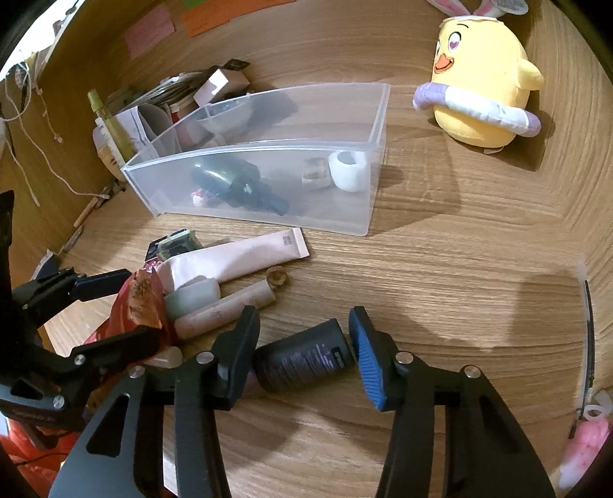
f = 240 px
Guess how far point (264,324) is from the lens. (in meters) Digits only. 0.140
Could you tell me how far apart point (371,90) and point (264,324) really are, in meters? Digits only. 0.243
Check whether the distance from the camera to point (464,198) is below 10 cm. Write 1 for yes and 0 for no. 0
